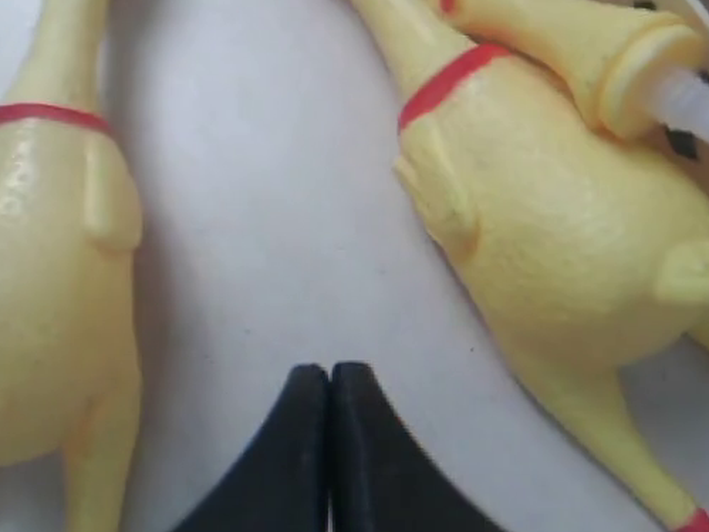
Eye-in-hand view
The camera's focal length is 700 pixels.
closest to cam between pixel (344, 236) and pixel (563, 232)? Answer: pixel (563, 232)
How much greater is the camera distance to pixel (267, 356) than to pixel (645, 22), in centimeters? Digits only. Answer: 6.9
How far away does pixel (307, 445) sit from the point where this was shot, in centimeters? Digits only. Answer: 9.0
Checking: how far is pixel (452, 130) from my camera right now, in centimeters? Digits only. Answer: 25.2
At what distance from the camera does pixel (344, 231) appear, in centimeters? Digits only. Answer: 29.7
